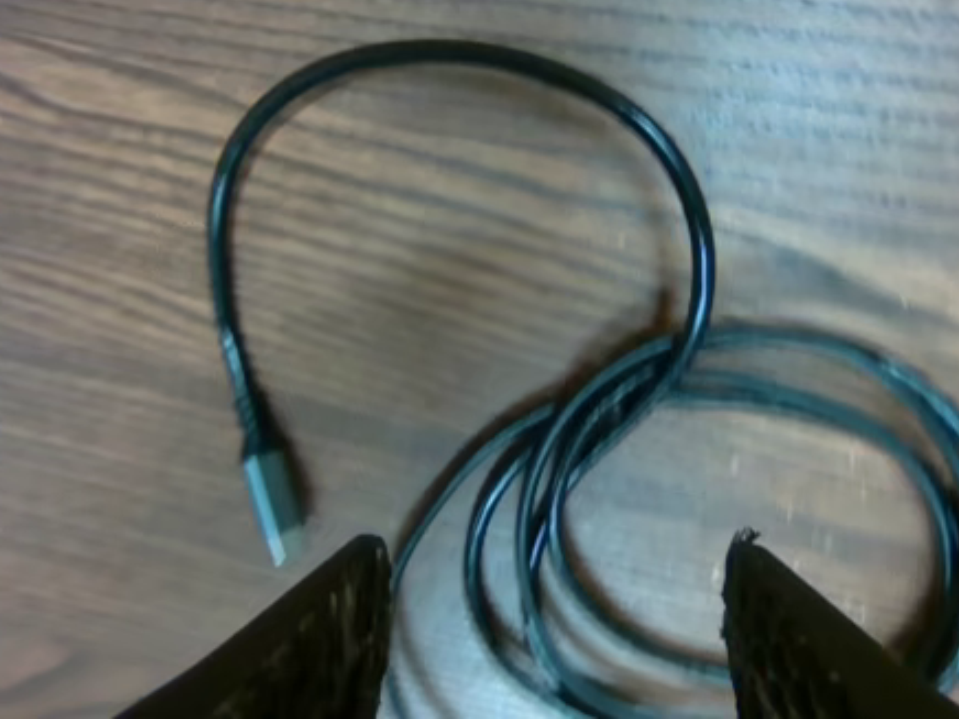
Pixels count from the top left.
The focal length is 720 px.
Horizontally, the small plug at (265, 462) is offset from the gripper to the left.
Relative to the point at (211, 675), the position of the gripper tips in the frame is higher.
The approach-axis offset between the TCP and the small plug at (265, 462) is 77 millimetres.
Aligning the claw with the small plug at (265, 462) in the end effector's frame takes 77 millimetres to the left and 40 millimetres down.
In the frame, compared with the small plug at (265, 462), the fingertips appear lower.
